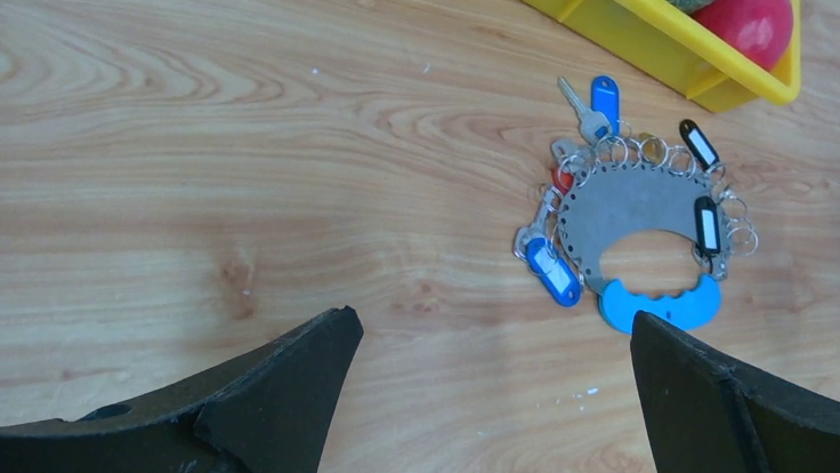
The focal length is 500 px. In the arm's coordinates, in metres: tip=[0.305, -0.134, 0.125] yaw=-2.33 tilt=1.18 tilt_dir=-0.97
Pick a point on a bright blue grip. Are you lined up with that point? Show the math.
Bright blue grip: pixel (687, 310)
Spot straight below the gripper: (382, 344)
Error right in the picture ≈ 0.218 m
Error up in the picture ≈ 0.035 m
Picture right, in the arm's axes = (cos(yaw), sin(yaw)) = (cos(-2.33), sin(-2.33)) = (-0.688, -0.725)
Picture up, in the arm's axes = (-sin(yaw), cos(yaw)) = (0.725, -0.688)
Move = error right × picture right + error up × picture up = 0.218 × (-0.688, -0.725) + 0.035 × (0.725, -0.688) = (-0.125, -0.182) m
Goal = tip + move = (0.305, -0.134) + (-0.125, -0.182) = (0.180, -0.316) m
Length of the move = √((-0.125)² + (-0.182)²) = 0.221 m
Lined up (within 0.02 m)? 0.221 ≥ 0.02, so no
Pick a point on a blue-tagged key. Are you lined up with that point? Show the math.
Blue-tagged key: pixel (546, 263)
Spot straight below the gripper: (382, 344)
Error right in the picture ≈ 0.095 m
Error up in the picture ≈ 0.053 m
Picture right, in the arm's axes = (cos(yaw), sin(yaw)) = (cos(-2.33), sin(-2.33)) = (-0.688, -0.725)
Picture up, in the arm's axes = (-sin(yaw), cos(yaw)) = (0.725, -0.688)
Move = error right × picture right + error up × picture up = 0.095 × (-0.688, -0.725) + 0.053 × (0.725, -0.688) = (-0.027, -0.105) m
Goal = tip + move = (0.305, -0.134) + (-0.027, -0.105) = (0.278, -0.239) m
Length of the move = √((-0.027)² + (-0.105)²) = 0.108 m
Lined up (within 0.02 m)? 0.108 ≥ 0.02, so no
